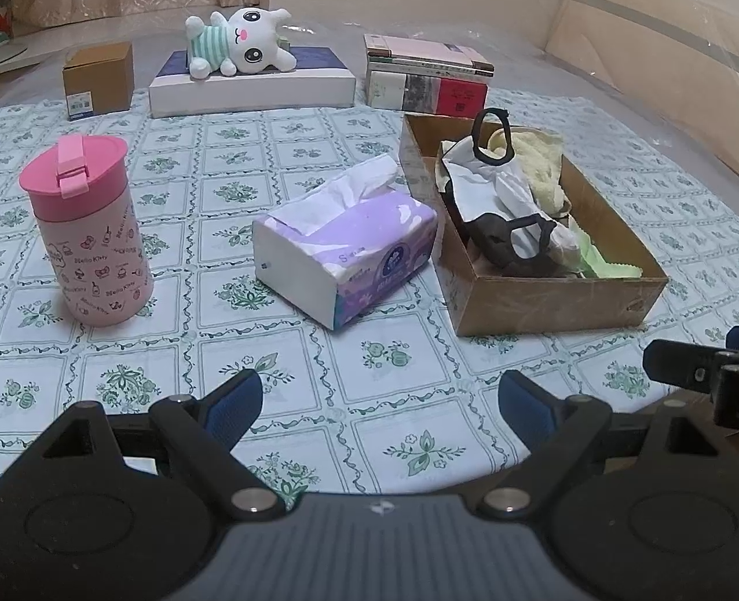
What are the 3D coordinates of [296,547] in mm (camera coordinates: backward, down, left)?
(-52, 34, 10)

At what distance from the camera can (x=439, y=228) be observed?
1.279 feet

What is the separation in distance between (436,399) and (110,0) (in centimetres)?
234.4

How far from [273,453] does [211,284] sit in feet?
0.553

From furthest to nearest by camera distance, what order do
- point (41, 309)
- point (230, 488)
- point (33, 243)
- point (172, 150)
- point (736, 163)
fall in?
point (736, 163)
point (172, 150)
point (33, 243)
point (41, 309)
point (230, 488)

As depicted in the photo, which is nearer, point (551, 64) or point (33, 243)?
point (33, 243)

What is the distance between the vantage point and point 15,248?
35.4 cm

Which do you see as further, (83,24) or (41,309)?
(83,24)

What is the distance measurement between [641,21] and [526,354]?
1545 millimetres

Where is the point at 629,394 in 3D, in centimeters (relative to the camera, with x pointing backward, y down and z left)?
(-32.2, 8.6, -22.5)

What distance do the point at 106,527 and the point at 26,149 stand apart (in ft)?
2.428

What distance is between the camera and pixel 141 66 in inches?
32.17

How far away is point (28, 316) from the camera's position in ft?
0.986

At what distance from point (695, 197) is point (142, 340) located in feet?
3.182

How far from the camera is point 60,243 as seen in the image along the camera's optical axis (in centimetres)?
25.8

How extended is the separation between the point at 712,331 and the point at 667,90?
3.804 ft

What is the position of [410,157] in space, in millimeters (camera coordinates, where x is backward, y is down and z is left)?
(-497, -170, -48)

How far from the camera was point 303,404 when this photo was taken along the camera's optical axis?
0.297 meters

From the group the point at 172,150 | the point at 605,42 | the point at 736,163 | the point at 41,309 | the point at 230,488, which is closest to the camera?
the point at 230,488

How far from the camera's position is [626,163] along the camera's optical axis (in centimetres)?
74.0

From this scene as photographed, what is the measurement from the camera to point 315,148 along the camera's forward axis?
1.878ft

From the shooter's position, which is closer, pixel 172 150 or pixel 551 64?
pixel 172 150

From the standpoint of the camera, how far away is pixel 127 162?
19.73 inches
